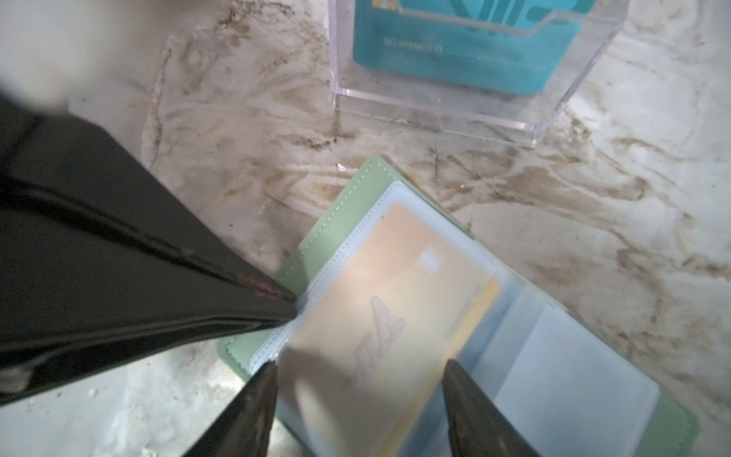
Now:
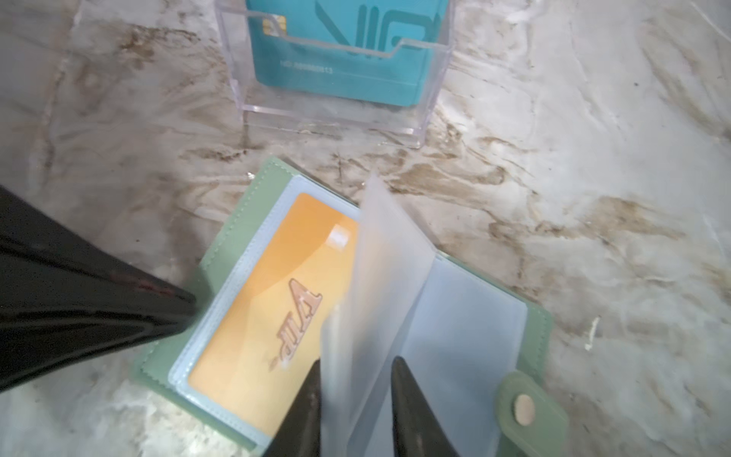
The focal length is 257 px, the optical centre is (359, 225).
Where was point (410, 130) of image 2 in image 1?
[523, 125]
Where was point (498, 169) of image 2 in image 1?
[637, 181]
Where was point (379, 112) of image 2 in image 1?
[487, 101]
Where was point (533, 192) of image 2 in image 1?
[685, 215]
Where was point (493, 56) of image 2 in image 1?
[644, 29]
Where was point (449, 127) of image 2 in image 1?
[575, 122]
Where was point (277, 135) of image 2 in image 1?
[370, 123]
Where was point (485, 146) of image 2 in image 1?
[622, 149]
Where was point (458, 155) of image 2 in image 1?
[584, 160]
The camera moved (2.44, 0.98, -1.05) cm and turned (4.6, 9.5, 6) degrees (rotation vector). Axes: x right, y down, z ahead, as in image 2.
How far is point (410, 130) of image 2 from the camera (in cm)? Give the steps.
In image 1: (523, 125)
Lens distortion: small
Without the rotation = (523, 125) rotated by (-4.6, -9.5, -6) degrees = (456, 142)
Parallax in x = 456 - 410 = 46 px
Pixels from centre = 456 - 359 = 97 px
Depth = (focal length * move right - pixels from centre * move ahead) / parallax = (257 * 2.44 - 97 * (-1.05)) / 46 = (627.08 - (-101.85)) / 46 = 728.93 / 46 = 15.8 cm
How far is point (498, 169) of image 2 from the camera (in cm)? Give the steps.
In image 1: (637, 181)
Lens distortion: small
Without the rotation = (637, 181) rotated by (-4.6, -9.5, -6) degrees = (551, 184)
Parallax in x = 551 - 498 = 53 px
Pixels from centre = 551 - 359 = 192 px
Depth = (focal length * move right - pixels from centre * move ahead) / parallax = (257 * 2.44 - 192 * (-1.05)) / 53 = (627.08 - (-201.6)) / 53 = 828.68 / 53 = 15.6 cm
